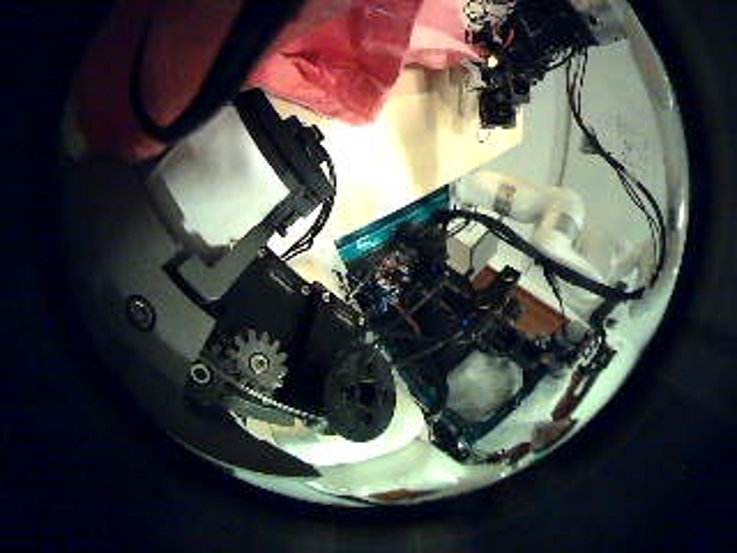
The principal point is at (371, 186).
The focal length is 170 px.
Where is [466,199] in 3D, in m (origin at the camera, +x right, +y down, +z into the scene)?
(0.253, 0.034, 0.429)

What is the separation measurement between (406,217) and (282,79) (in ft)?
1.172

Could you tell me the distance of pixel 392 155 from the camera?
0.911 feet

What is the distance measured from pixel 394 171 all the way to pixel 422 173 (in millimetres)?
65

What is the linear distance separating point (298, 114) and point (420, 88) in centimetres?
19.9

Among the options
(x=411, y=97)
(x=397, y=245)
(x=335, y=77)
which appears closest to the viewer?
(x=335, y=77)

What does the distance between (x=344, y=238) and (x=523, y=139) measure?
1155mm

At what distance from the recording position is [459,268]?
1.203 meters

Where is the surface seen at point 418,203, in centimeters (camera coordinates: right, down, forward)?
(11.1, 4.1, 40.4)

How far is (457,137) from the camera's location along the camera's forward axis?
33.8 centimetres

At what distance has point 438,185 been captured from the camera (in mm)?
353

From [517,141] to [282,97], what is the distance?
2.343ft

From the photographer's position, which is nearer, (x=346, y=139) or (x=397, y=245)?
(x=346, y=139)

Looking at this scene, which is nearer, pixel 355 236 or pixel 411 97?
pixel 411 97

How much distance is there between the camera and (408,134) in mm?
280

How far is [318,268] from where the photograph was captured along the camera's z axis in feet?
0.862

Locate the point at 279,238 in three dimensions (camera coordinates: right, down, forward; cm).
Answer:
(-13.4, 7.6, 23.2)

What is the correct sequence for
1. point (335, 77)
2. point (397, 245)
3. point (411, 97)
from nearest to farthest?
point (335, 77)
point (411, 97)
point (397, 245)

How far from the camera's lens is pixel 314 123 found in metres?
0.209

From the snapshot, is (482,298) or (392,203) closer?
(482,298)

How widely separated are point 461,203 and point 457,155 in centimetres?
16.9

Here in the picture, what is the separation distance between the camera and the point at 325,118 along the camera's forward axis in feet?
0.698

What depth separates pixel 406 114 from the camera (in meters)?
0.266
